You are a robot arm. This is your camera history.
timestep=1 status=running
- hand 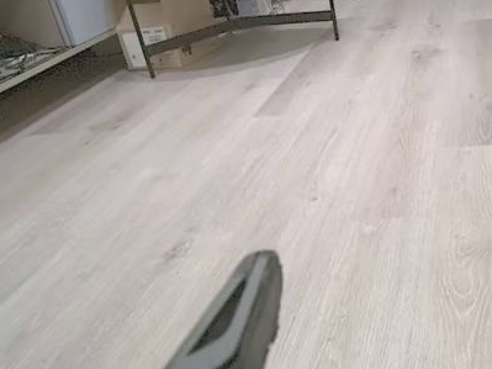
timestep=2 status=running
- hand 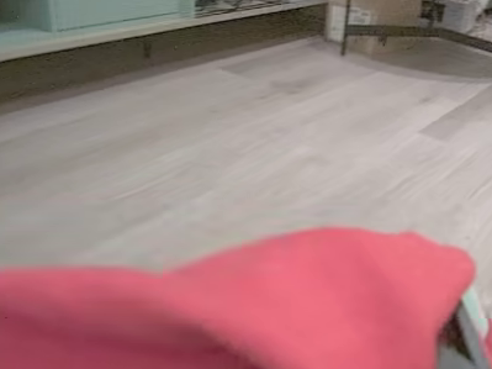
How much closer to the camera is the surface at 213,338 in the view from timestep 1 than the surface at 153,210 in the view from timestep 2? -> 118 cm
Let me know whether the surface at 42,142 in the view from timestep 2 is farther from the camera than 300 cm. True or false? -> false
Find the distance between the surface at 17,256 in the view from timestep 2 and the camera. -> 114 cm
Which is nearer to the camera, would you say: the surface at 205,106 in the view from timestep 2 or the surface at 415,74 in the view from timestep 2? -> the surface at 205,106 in the view from timestep 2
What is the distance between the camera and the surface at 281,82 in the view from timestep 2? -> 201 cm
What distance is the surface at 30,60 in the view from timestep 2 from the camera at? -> 208 cm
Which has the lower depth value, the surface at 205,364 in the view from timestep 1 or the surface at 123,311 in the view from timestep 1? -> the surface at 205,364 in the view from timestep 1
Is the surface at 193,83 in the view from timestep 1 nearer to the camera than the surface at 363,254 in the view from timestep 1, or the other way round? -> the surface at 363,254 in the view from timestep 1
